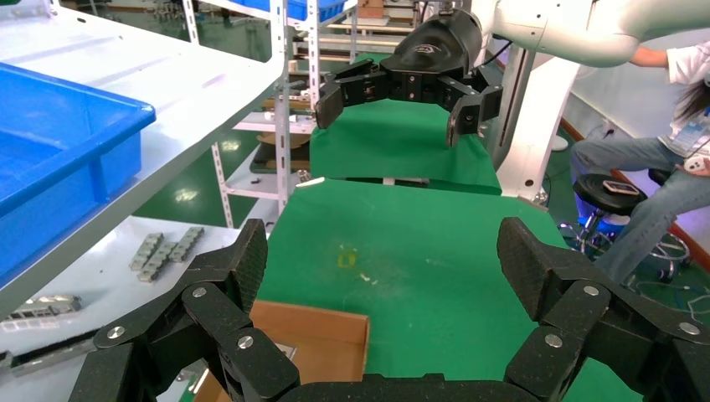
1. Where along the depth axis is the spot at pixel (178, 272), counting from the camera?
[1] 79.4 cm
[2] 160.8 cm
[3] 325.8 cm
[1]
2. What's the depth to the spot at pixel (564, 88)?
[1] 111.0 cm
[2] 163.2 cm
[2]
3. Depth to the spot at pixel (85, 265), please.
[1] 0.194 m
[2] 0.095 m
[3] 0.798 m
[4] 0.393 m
[3]
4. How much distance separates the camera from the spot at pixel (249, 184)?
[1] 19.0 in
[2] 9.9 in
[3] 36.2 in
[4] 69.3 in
[4]
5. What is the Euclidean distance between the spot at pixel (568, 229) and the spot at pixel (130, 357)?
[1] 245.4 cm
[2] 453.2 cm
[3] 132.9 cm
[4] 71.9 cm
[1]
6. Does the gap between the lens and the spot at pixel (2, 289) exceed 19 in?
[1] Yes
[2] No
[2]
